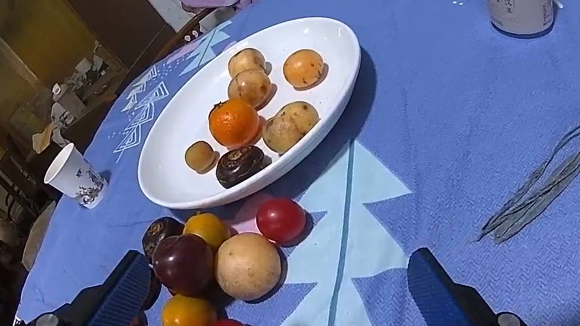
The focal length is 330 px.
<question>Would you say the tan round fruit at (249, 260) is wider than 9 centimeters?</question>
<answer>nope</answer>
